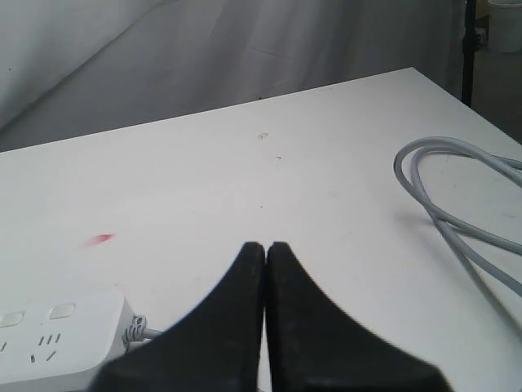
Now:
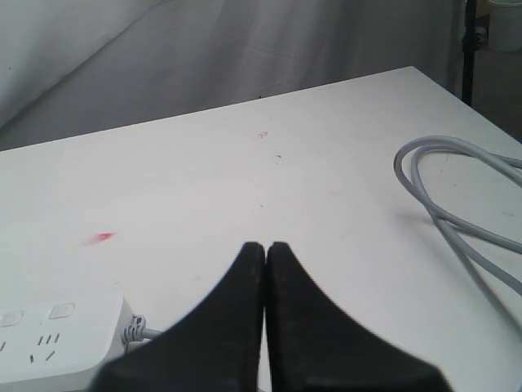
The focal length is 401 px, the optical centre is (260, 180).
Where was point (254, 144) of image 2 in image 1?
[254, 145]
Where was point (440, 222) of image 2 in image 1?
[440, 223]
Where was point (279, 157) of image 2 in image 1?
[279, 158]
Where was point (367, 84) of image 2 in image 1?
[367, 85]
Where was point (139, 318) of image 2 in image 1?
[139, 318]
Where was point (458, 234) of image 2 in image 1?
[458, 236]
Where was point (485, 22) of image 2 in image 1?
[485, 23]
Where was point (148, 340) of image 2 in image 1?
[149, 340]
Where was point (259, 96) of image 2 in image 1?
[259, 97]
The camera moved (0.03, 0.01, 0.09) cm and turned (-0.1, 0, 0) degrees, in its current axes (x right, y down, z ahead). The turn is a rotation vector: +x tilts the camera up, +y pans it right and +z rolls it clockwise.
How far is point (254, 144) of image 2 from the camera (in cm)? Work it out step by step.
Match in image 1: (254, 145)
Lens distortion: small
With the camera's turn undone = (254, 145) rotated by (0.1, 0, 0) degrees = (254, 144)
Disparity in x = 254 - 254 = 0 px, too small to triangulate
Depth by eye: about 55.2 cm
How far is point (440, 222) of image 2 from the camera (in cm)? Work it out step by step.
Match in image 1: (440, 223)
Lens distortion: small
With the camera's turn undone = (440, 223) rotated by (0.1, 0, 0) degrees = (440, 222)
Disparity in x = 440 - 440 = 0 px, too small to triangulate
Depth by eye: about 36.7 cm
